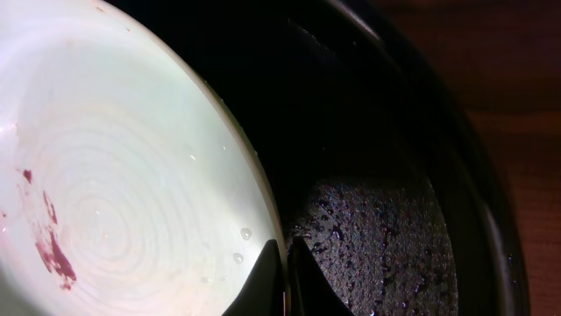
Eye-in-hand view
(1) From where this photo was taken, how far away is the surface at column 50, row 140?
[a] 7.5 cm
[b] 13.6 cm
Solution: [b]
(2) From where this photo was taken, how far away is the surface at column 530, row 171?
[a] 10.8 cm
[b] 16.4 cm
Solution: [a]
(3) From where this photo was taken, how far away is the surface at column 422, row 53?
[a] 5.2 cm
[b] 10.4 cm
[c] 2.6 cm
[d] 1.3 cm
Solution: [b]
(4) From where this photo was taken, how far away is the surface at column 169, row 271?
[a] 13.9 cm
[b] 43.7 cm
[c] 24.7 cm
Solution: [a]
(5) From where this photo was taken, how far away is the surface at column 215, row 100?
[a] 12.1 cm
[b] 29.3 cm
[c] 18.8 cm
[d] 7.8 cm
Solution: [a]
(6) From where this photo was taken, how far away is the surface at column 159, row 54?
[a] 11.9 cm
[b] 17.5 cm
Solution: [a]
